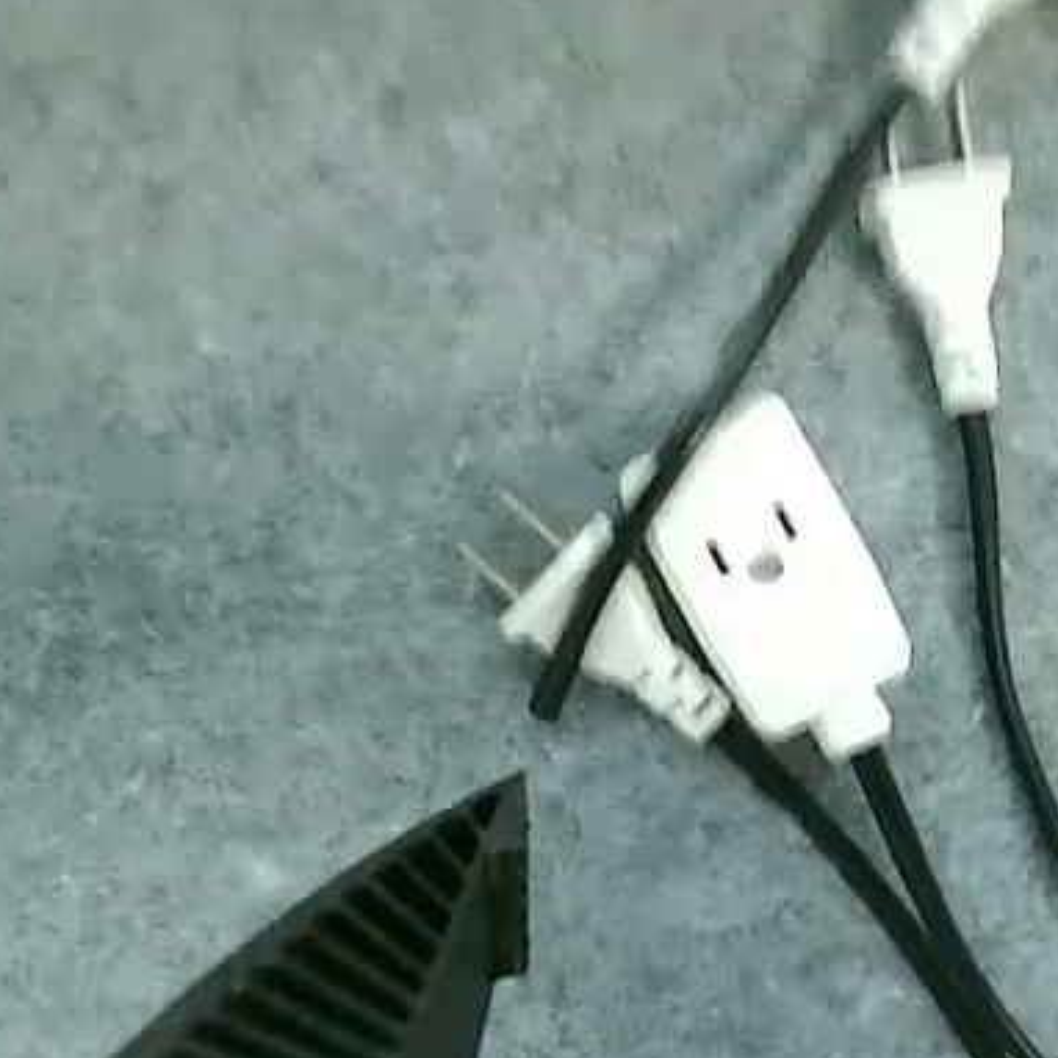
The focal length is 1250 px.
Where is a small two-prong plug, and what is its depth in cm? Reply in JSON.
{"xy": [931, 217], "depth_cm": 20.6}
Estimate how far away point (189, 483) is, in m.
0.22
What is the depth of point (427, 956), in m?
0.11
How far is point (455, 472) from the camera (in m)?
0.22
